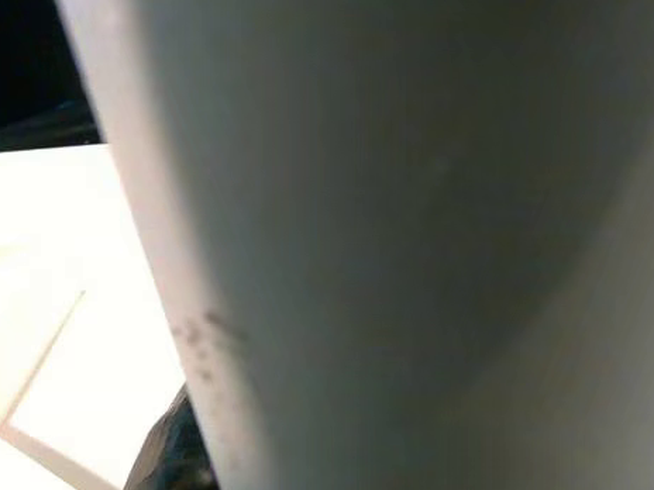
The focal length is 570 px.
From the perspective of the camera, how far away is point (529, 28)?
39mm

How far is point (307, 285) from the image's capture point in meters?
0.05

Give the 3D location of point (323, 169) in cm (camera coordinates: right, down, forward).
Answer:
(0.0, -0.6, 4.5)

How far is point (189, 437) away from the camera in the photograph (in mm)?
67

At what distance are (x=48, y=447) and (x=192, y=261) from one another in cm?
18.9

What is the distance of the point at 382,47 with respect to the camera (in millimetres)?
40

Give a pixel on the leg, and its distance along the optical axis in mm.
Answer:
[430,220], 45 mm

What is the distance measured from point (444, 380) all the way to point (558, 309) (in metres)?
0.01

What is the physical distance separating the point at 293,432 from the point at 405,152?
31mm

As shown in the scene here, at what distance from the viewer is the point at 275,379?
2.19 inches

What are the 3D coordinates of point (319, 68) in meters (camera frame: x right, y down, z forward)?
(-0.001, -0.013, 0.042)

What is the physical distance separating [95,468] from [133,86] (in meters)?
0.19

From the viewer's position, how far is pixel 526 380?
5.2 centimetres

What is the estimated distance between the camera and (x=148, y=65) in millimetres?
47

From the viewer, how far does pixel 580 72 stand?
4.1 centimetres

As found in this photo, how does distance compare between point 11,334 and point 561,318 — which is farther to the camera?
point 11,334

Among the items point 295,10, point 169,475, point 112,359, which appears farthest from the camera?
point 112,359
